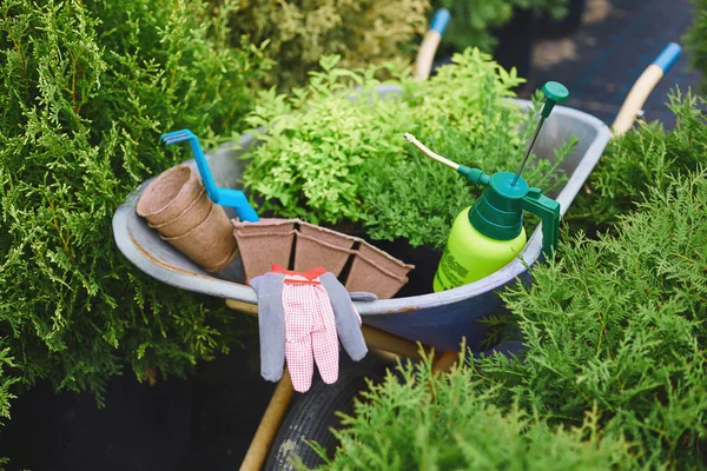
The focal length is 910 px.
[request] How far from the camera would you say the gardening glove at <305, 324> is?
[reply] Around 129.3cm.
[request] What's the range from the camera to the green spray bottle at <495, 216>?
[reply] Around 134.8cm.
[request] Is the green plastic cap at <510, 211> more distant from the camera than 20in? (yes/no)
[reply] Yes.
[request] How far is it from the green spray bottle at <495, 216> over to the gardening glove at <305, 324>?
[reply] Around 32.4cm.
